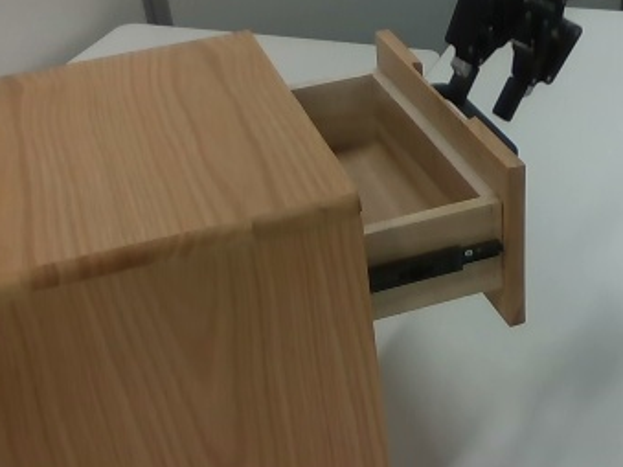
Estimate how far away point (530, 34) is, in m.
0.99
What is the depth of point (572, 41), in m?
1.03
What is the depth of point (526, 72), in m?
1.03
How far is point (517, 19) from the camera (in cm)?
96.6
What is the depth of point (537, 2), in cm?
98.0
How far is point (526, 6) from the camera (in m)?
0.97
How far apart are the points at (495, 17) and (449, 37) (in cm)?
4.6
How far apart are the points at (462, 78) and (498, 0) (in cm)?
7.3
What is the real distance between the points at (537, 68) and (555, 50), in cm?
2.7
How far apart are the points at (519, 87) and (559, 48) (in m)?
0.05
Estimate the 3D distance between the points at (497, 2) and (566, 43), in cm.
9.1
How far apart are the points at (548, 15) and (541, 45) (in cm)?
2.8
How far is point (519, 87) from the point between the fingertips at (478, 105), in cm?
4.4
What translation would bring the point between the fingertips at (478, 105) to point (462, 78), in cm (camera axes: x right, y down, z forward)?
-1.7, -1.7, -4.1
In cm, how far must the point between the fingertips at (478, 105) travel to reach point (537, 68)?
6.4
